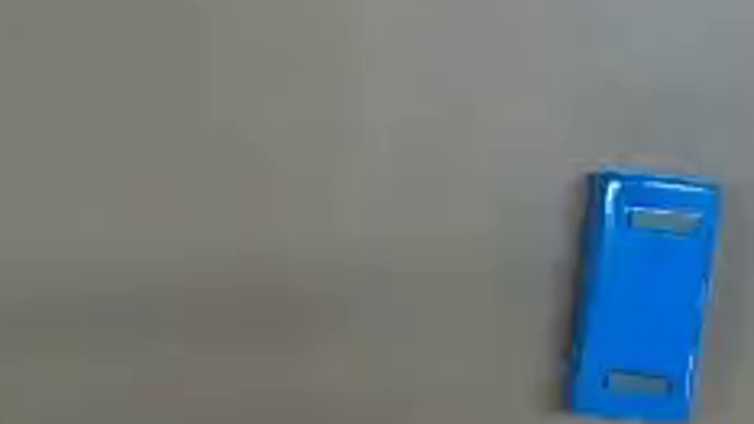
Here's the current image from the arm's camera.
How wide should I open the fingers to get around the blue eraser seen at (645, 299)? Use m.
0.06 m.
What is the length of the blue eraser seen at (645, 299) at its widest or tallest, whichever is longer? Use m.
0.11 m.
